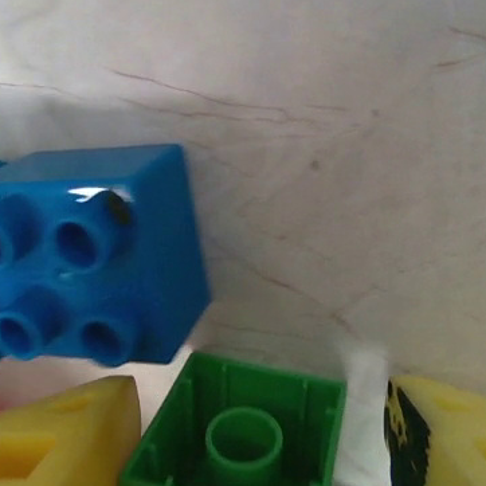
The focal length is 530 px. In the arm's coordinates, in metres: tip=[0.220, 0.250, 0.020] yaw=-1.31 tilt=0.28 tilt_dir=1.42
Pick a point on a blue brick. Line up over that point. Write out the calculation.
Blue brick: pixel (81, 243)
Spot straight below the gripper: (261, 403)
Gap right in the picture ≈ -0.025 m
Gap up in the picture ≈ 0.033 m
Picture right, in the arm's axes = (cos(yaw), sin(yaw)) = (cos(-1.31), sin(-1.31)) = (0.258, -0.966)
Picture up, in the arm's axes = (-sin(yaw), cos(yaw)) = (0.966, 0.258)
Move = gap right × picture right + gap up × picture up = -0.025 × (0.258, -0.966) + 0.033 × (0.966, 0.258) = (0.025, 0.033) m
Target = tip + move = (0.220, 0.250) + (0.025, 0.033) = (0.245, 0.283) m
Distance to move = √(0.025² + 0.033²) = 0.041 m
Already lined up (within 0.02 m)? 0.041 ≥ 0.02, so no
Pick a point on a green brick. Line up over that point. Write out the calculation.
Green brick: pixel (236, 450)
Spot straight below the gripper: (261, 403)
Gap right in the picture ≈ -0.005 m
Gap up in the picture ≈ -0.009 m
Picture right, in the arm's axes = (cos(yaw), sin(yaw)) = (cos(-1.31), sin(-1.31)) = (0.258, -0.966)
Picture up, in the arm's axes = (-sin(yaw), cos(yaw)) = (0.966, 0.258)
Move = gap right × picture right + gap up × picture up = -0.005 × (0.258, -0.966) + (-0.009) × (0.966, 0.258) = (-0.010, 0.003) m
Target = tip + move = (0.220, 0.250) + (-0.010, 0.003) = (0.210, 0.253) m
Distance to move = √((-0.010)² + 0.003²) = 0.010 m
Already lined up (within 0.02 m)? 0.010 < 0.02, so yes
